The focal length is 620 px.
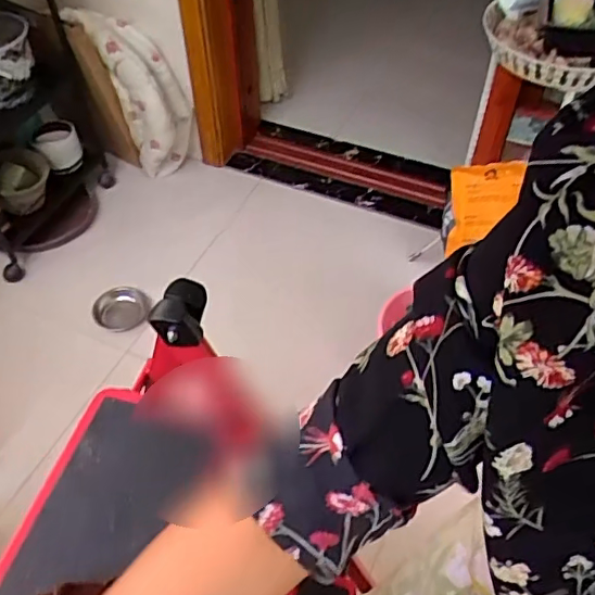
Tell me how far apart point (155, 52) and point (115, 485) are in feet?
4.636

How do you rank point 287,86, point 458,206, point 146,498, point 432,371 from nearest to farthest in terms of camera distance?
point 432,371, point 146,498, point 458,206, point 287,86

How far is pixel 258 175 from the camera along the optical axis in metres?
2.014

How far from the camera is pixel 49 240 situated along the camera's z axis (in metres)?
1.788

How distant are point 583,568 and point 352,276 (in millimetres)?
1462

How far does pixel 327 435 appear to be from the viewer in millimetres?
315

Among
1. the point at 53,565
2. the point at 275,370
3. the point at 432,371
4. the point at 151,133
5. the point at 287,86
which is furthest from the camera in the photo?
the point at 287,86

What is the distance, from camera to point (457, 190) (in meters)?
1.398

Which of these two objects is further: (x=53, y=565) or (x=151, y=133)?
(x=151, y=133)

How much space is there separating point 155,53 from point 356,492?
1.666 metres

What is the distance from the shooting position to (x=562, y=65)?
1.104 metres

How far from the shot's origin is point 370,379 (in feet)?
1.027

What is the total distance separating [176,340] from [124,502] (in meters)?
0.169

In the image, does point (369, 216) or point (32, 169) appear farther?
point (369, 216)

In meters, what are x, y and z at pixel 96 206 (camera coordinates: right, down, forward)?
(-0.620, -0.279, 1.901)

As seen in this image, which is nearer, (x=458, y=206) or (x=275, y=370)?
(x=458, y=206)

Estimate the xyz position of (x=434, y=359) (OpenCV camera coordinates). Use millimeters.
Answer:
(61, 28, 275)

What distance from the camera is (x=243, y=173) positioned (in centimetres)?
203.2

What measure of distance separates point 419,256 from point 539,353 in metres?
1.577

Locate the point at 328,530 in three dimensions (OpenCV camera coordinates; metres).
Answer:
(0.016, 0.120, 0.319)

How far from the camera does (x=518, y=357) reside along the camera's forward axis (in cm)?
24.4

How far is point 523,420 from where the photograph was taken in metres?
0.257

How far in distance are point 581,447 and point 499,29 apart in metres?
1.141
